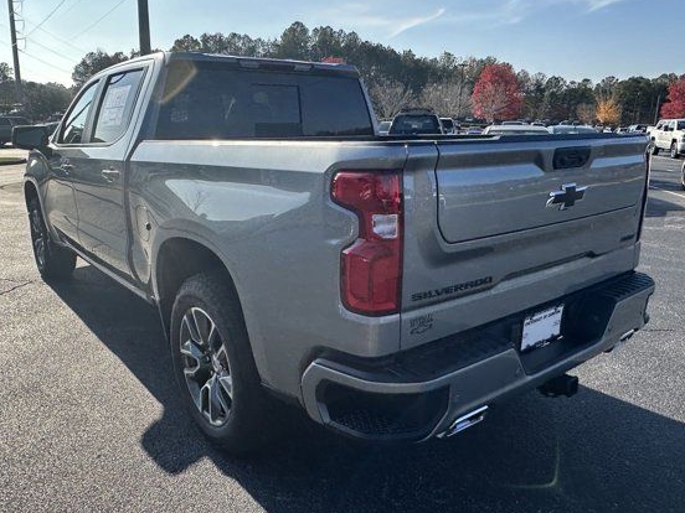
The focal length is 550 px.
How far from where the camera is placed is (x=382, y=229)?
6.17 ft

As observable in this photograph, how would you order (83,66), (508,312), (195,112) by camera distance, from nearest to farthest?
(508,312) → (195,112) → (83,66)

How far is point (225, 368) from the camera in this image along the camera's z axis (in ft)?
8.94

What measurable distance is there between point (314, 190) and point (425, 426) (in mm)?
950

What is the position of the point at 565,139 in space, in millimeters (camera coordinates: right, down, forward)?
(990, -523, 2472)

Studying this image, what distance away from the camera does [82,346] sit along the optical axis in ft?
13.6

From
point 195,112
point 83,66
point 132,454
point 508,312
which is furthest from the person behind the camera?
point 83,66

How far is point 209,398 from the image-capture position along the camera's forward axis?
2855 millimetres

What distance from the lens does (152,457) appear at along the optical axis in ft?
9.22

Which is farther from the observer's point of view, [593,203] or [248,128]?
[248,128]

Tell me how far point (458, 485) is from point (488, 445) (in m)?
0.41

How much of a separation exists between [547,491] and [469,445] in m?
0.47

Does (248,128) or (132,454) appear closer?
(132,454)

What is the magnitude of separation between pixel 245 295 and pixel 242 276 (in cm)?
8

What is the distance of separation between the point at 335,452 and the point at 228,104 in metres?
2.32

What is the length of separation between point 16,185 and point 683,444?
50.5 ft

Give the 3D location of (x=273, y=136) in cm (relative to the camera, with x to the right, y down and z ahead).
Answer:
(-48, -84, 383)

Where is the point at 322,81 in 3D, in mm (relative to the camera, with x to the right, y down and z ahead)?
(-157, -1342, 4178)

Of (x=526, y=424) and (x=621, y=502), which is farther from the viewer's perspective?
(x=526, y=424)

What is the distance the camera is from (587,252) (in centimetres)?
274

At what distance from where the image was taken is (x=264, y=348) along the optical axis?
7.70 ft

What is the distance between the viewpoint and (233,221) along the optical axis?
238cm

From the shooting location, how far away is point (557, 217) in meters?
2.46
